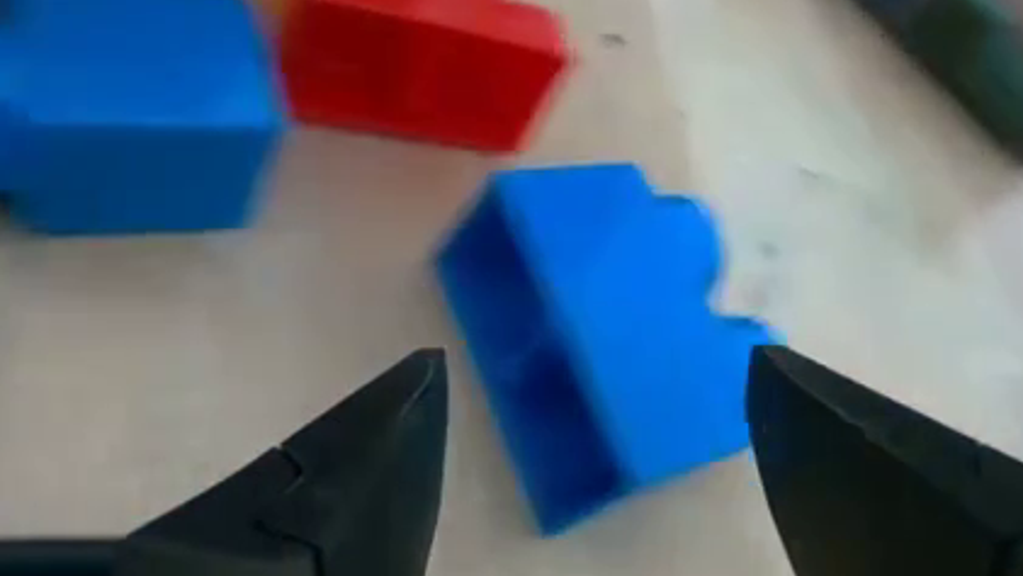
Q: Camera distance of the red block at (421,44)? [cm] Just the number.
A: 16.6
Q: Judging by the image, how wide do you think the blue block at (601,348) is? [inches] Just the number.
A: 2.3
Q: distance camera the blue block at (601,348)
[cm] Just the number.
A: 13.8
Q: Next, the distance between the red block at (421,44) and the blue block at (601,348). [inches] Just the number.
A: 3.0
